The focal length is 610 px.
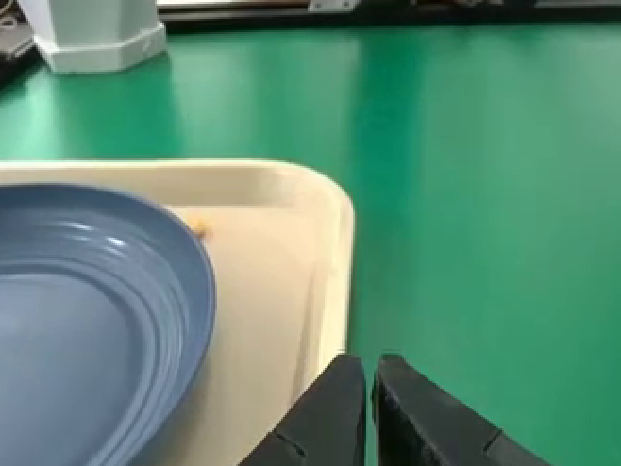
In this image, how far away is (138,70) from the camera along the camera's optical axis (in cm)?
62.6

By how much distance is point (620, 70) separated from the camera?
0.54 m

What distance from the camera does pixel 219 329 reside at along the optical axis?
272mm

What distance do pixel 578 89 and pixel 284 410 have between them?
0.41m

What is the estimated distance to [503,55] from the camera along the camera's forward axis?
0.59m

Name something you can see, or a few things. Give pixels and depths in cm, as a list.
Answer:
- tray [308,268]: 30.8 cm

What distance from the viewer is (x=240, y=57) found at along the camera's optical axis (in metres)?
0.64

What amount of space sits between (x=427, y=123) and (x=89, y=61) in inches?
14.10

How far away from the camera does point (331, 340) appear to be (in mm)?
232

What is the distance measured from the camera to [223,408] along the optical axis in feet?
0.75

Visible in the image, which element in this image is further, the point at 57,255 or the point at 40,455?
the point at 57,255

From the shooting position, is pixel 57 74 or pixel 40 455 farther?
pixel 57 74

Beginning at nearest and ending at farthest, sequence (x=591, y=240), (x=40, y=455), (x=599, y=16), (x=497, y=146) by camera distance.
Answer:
1. (x=40, y=455)
2. (x=591, y=240)
3. (x=497, y=146)
4. (x=599, y=16)

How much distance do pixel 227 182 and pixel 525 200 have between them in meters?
0.18

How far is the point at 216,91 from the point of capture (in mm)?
560

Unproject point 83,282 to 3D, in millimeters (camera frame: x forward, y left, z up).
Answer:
(301, 112, -25)

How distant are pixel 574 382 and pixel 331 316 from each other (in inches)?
3.81

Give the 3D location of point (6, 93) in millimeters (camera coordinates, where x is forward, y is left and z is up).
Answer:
(596, 293, 134)
